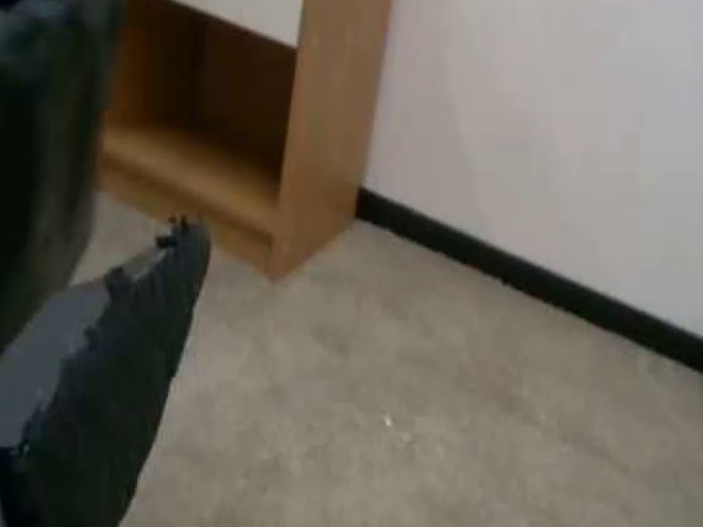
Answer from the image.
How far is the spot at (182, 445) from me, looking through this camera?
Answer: 26.8 inches, roughly.
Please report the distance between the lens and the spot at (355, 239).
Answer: 47.0 inches.
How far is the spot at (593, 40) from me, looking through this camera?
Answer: Close to 40.9 inches.
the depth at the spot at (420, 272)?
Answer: 44.7 inches, roughly.
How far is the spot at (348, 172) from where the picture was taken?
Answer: I'd estimate 46.2 inches.
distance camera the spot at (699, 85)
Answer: 38.6 inches.
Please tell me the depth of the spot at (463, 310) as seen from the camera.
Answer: Its depth is about 41.6 inches.
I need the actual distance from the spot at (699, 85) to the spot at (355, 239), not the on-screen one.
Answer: Estimated: 25.1 inches.
